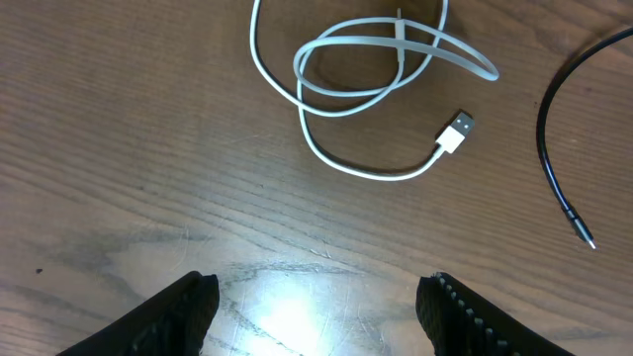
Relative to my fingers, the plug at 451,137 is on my right.
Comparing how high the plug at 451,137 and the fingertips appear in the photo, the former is higher.
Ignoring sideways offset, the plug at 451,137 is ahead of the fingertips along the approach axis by 134 millimetres.
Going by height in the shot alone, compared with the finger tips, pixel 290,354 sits lower.
